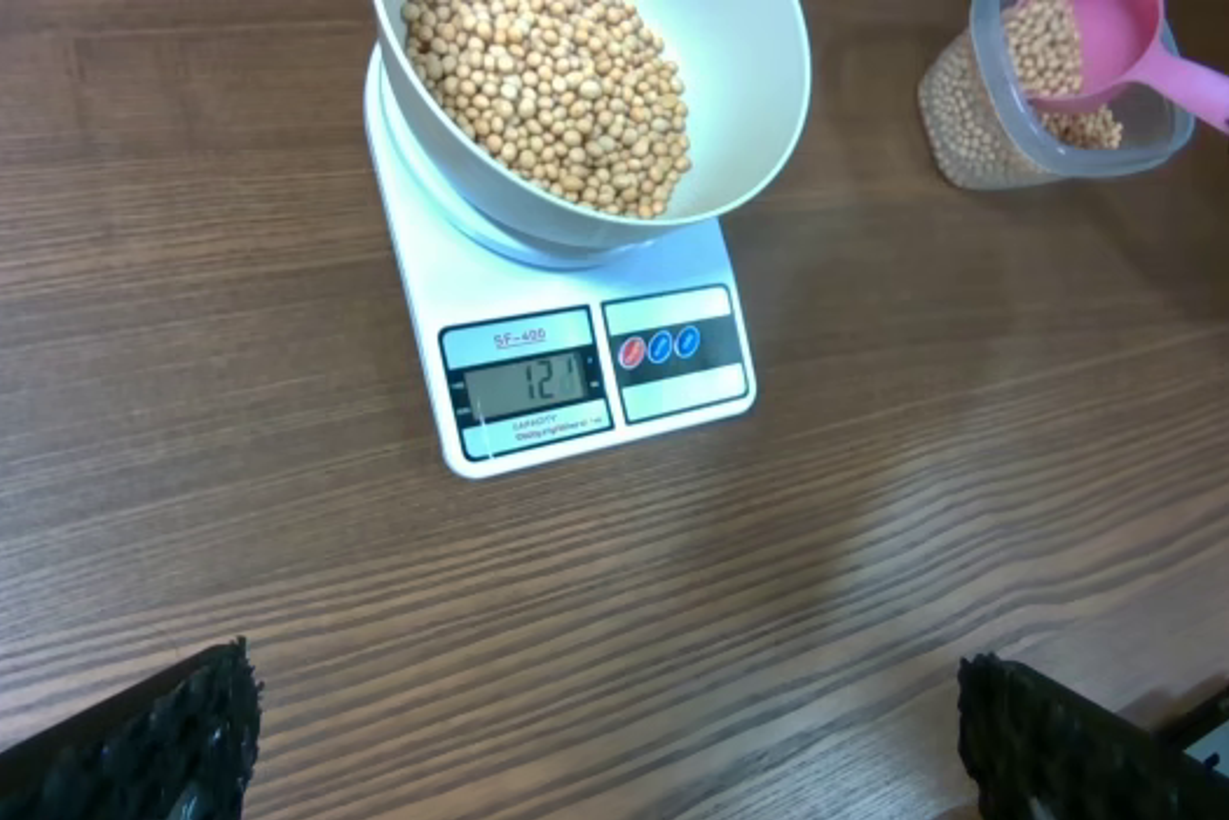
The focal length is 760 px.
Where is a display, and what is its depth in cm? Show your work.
Location: (534, 385)
Edges: (470, 397), (578, 375)
Apparent size = sqrt((578 - 470)**2 + (397 - 375)**2) = 110 px
Actual size ~ 4.7 cm
Distance = focal length * actual size / apparent size = 760 * 4.7 / 110 = 32.5 cm
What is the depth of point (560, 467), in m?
0.334
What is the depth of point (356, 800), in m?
0.281
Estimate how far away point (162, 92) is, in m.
0.297
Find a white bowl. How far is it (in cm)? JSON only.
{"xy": [736, 38], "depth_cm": 32.0}
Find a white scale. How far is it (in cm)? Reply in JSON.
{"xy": [586, 347], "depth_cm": 32.8}
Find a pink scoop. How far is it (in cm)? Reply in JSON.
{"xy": [1127, 57], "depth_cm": 39.2}
